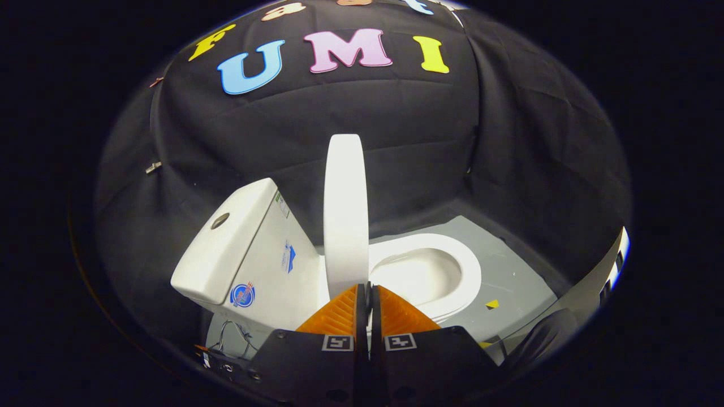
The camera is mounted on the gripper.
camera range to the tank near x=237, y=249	23 centimetres
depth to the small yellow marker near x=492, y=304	62 centimetres
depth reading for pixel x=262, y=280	26 centimetres
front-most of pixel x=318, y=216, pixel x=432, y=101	pixel x=432, y=101
